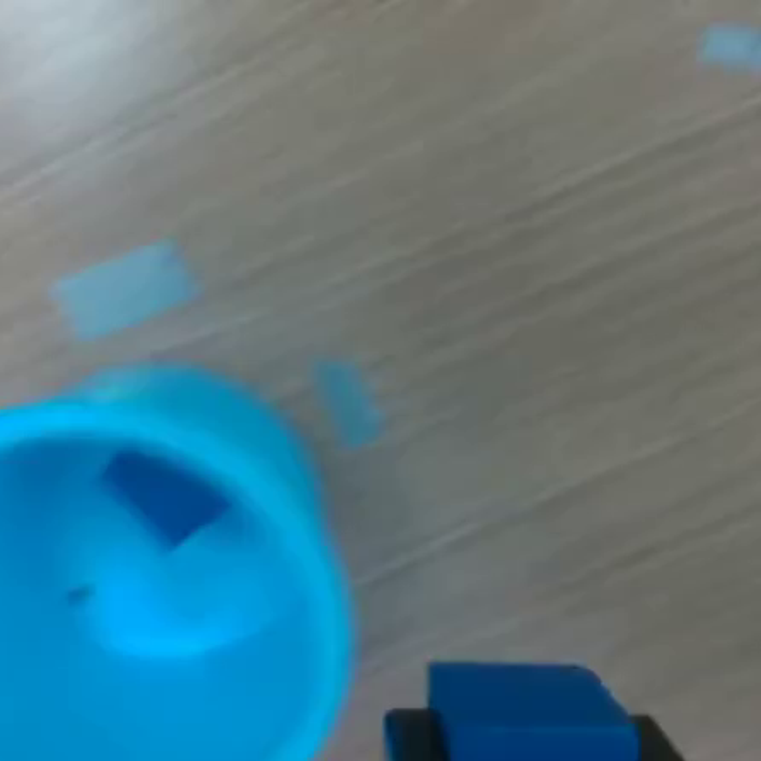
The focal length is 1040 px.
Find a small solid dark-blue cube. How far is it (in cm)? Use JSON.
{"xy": [522, 732], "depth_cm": 14.3}
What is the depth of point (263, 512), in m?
0.197
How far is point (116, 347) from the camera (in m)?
0.268
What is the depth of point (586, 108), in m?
0.244
